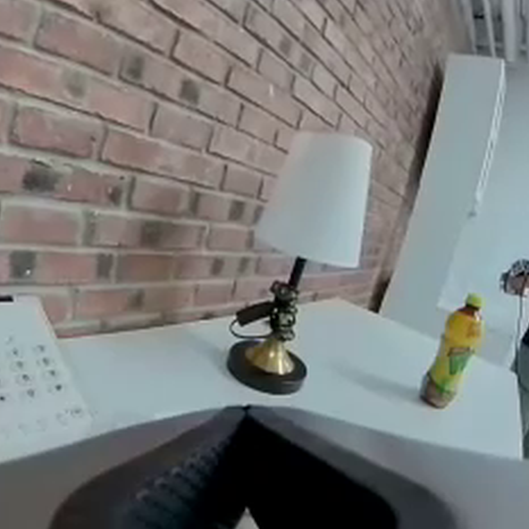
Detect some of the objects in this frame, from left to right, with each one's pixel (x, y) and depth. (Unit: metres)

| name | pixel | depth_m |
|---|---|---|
| table lamp | [316, 207] | 0.441 |
| yellow drink bottle | [464, 330] | 0.523 |

